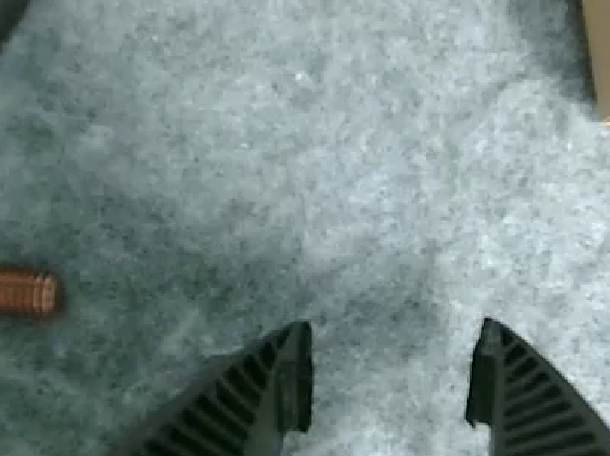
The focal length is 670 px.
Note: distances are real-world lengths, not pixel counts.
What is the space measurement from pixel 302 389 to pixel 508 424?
0.115 ft

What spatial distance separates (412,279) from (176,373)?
0.050 meters

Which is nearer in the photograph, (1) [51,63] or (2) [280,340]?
(2) [280,340]

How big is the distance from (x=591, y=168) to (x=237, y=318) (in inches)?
3.13

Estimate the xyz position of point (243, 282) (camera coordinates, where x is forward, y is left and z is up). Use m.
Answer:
(0.135, 0.012, -0.011)

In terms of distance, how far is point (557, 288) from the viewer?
0.133 meters

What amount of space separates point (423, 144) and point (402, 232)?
1.9cm

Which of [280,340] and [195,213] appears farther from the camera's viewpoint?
[195,213]

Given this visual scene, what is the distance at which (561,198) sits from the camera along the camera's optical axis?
0.445 feet

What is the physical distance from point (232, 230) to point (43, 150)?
4.1 cm

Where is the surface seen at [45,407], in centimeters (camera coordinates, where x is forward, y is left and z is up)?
(13.3, 4.9, -3.4)

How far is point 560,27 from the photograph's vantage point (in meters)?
0.141

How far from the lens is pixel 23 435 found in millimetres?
132

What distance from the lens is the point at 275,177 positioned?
138mm

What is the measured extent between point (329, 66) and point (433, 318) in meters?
0.057

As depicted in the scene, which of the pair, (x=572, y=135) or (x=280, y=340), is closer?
(x=280, y=340)

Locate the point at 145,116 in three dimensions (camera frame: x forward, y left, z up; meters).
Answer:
(0.140, 0.032, 0.023)

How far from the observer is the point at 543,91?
0.139 m

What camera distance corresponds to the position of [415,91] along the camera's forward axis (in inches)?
5.48

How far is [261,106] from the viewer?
0.458ft

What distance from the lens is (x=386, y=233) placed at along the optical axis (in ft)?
0.445
